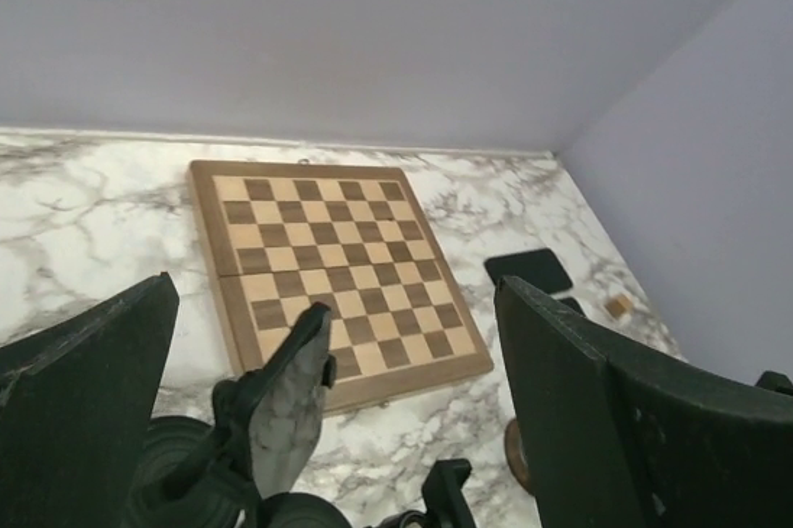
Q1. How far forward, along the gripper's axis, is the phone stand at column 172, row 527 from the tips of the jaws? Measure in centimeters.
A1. about 0.9 cm

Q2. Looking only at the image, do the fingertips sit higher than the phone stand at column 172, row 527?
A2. yes

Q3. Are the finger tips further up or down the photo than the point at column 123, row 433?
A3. up

